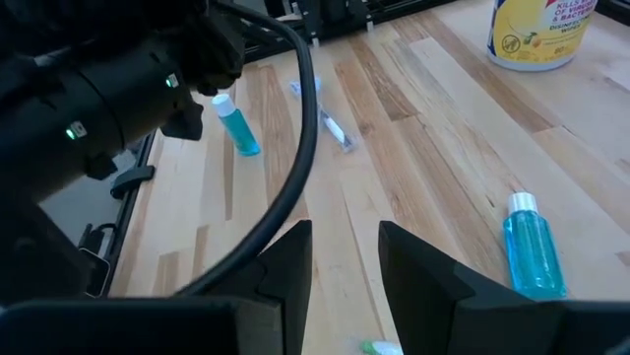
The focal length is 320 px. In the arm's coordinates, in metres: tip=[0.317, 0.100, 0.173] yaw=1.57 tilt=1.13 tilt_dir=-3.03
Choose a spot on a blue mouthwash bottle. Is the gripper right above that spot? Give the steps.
Blue mouthwash bottle: at (533, 256)
Spot straight below the gripper: below the picture
Offset right in the picture ≈ 0.126 m
Offset up in the picture ≈ 0.068 m
Picture right, in the arm's axes = (cos(yaw), sin(yaw)) = (cos(1.57), sin(1.57)) = (0.001, 1.000)
Picture up, in the arm's axes = (-sin(yaw), cos(yaw)) = (-1.000, 0.001)
Move = offset right · picture right + offset up · picture up = 0.126 · (0.001, 1.000) + 0.068 · (-1.000, 0.001) = (-0.068, 0.126) m
New position = tip + move = (0.317, 0.100) + (-0.068, 0.126) = (0.249, 0.226) m
Length of the move = √((-0.068)² + 0.126²) = 0.143 m
Lined up (within 0.02 m)? 0.143 ≥ 0.02, so no
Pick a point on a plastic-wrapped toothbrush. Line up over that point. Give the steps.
Plastic-wrapped toothbrush: at (346, 142)
Spot straight below the gripper: below the picture
Offset right in the picture ≈ -0.012 m
Offset up in the picture ≈ 0.260 m
Picture right, in the arm's axes = (cos(yaw), sin(yaw)) = (cos(1.57), sin(1.57)) = (0.001, 1.000)
Picture up, in the arm's axes = (-sin(yaw), cos(yaw)) = (-1.000, 0.001)
Move = offset right · picture right + offset up · picture up = -0.012 · (0.001, 1.000) + 0.260 · (-1.000, 0.001) = (-0.260, -0.012) m
New position = tip + move = (0.317, 0.100) + (-0.260, -0.012) = (0.057, 0.088) m
Length of the move = √((-0.260)² + (-0.012)²) = 0.260 m
Already lined up (within 0.02 m)? 0.260 ≥ 0.02, so no
